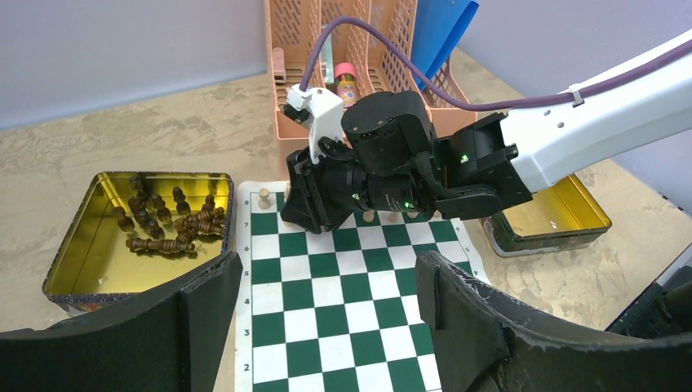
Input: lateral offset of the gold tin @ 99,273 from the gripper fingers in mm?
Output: Left by 290 mm
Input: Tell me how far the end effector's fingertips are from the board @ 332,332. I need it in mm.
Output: About 292 mm
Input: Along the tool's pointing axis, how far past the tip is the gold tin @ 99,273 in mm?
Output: About 132 mm
